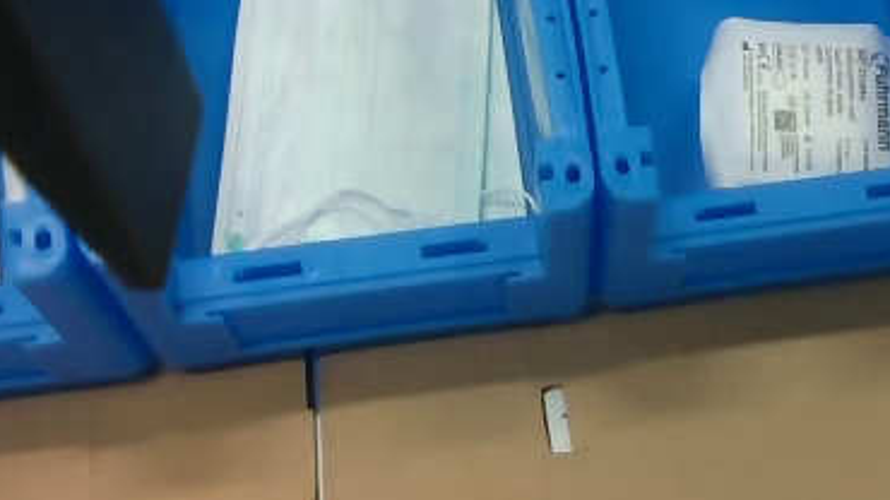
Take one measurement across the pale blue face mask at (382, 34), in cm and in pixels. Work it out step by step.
Real span: about 10.0 cm
Edges: (235, 44), (501, 27)
Apparent span = sqrt((501 - 235)^2 + (44 - 27)^2) = 267 px
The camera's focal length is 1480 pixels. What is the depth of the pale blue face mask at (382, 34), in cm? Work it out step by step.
Depth = focal length * real span / apparent span = 1480 * 10.0 / 267 = 55.4 cm
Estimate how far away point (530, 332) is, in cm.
53.7
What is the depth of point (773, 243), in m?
0.51
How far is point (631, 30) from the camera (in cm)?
59.2
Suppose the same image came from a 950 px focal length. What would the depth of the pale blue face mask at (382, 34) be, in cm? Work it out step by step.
Depth = focal length * real span / apparent span = 950 * 10.0 / 267 = 35.6 cm
